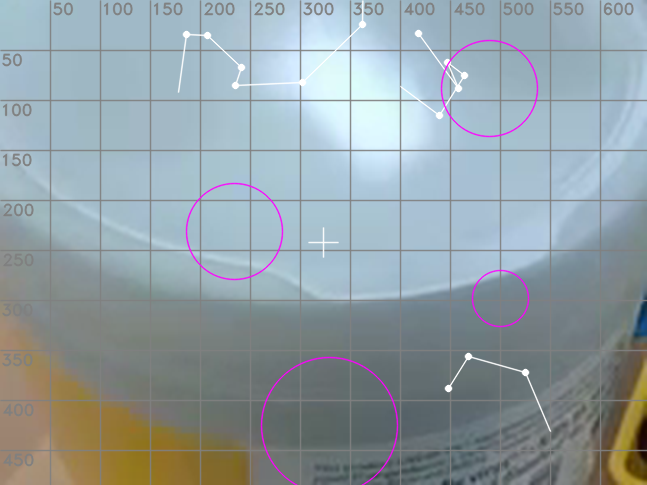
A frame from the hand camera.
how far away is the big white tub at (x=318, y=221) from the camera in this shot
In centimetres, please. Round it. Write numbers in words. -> thirteen centimetres
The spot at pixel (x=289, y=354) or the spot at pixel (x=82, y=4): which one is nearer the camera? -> the spot at pixel (x=289, y=354)
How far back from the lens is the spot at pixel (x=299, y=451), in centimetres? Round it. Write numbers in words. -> fourteen centimetres
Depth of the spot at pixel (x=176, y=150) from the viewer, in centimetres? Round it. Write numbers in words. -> fourteen centimetres
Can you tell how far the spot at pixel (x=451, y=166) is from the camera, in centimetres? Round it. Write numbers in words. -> thirteen centimetres
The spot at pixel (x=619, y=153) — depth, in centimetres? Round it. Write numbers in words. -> fourteen centimetres
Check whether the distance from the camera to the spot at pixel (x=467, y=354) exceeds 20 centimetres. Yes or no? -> no
